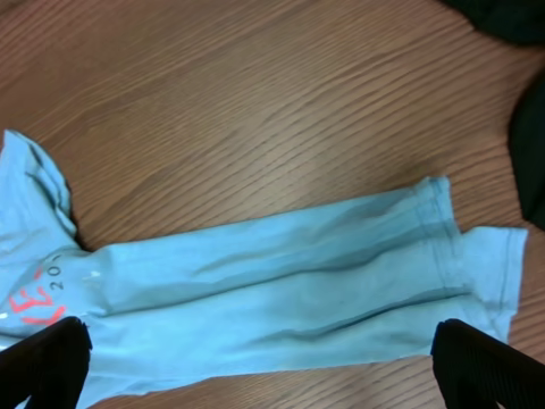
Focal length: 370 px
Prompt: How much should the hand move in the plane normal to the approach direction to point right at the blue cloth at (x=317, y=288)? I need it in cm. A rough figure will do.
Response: The gripper should go 6 centimetres right and 17 centimetres down.

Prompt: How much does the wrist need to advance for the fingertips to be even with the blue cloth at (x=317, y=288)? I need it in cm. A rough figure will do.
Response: 25 centimetres or so.

